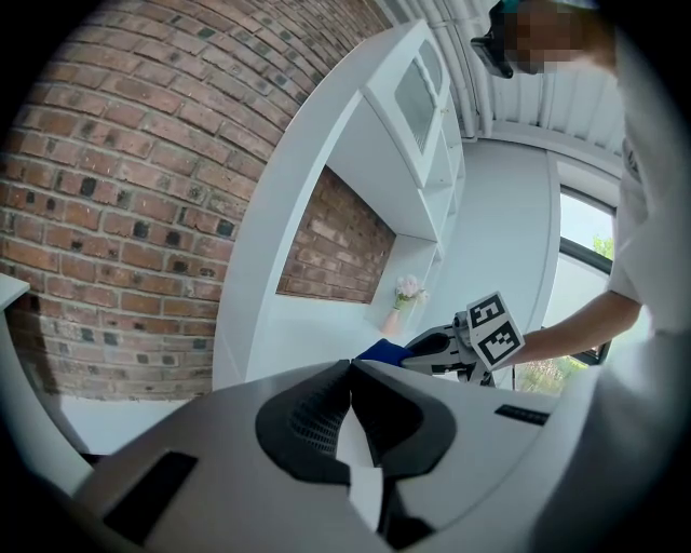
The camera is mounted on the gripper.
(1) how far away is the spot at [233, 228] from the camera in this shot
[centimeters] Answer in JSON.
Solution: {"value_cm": 37.7}
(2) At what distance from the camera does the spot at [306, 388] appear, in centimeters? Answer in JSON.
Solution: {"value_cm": 6.9}
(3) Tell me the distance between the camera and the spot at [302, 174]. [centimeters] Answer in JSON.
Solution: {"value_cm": 19.3}
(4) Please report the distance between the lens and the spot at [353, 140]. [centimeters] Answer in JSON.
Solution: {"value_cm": 30.7}
